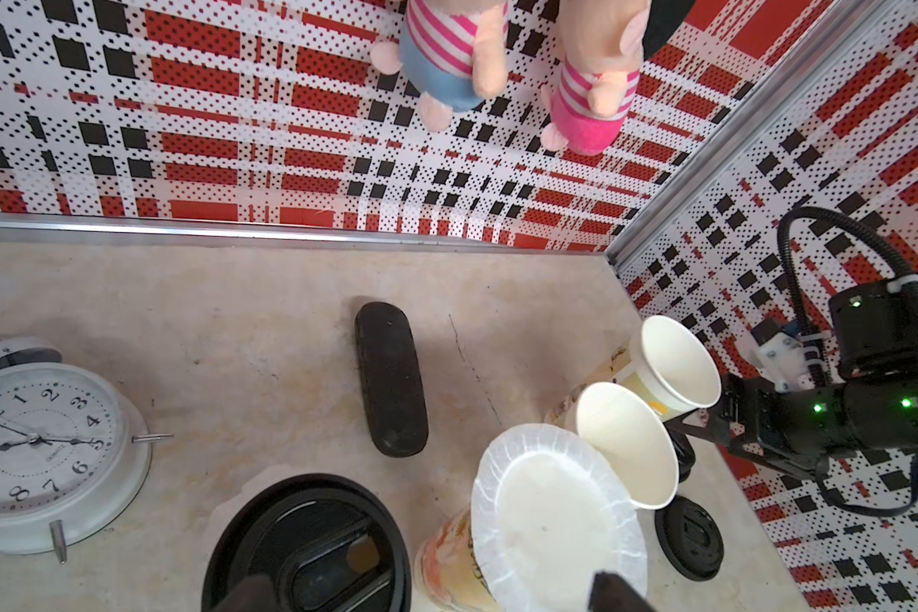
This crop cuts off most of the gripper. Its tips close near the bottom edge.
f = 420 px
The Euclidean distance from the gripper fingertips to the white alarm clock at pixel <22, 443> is 12.4 in.
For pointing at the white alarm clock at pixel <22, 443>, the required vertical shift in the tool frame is down.
